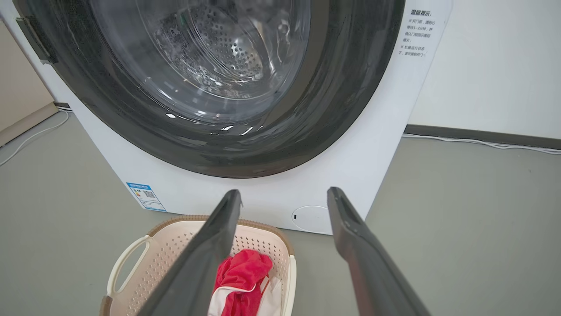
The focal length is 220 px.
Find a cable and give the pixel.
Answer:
(477, 141)

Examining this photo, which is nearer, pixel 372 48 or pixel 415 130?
pixel 372 48

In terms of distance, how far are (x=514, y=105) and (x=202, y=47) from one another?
41.53 inches

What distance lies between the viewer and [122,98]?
37.8 centimetres

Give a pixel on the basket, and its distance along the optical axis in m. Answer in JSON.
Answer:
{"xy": [161, 250], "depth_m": 0.488}

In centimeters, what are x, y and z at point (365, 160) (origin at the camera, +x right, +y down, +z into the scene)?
(15.3, -2.5, 38.9)

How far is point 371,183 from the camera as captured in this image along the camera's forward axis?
423 millimetres

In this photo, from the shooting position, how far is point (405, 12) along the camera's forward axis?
0.241 meters

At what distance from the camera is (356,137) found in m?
0.360

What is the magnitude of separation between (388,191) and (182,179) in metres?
0.615

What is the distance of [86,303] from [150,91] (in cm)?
53.6

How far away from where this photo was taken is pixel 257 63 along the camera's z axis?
1.133 feet

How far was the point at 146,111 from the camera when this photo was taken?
0.390 m

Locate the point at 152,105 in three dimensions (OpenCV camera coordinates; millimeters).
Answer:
(-233, -125, 389)

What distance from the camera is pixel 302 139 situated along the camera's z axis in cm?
36.5

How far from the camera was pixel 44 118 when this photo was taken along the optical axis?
44.02 inches

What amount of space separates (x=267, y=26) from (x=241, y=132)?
0.543 feet

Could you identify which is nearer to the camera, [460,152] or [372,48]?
[372,48]
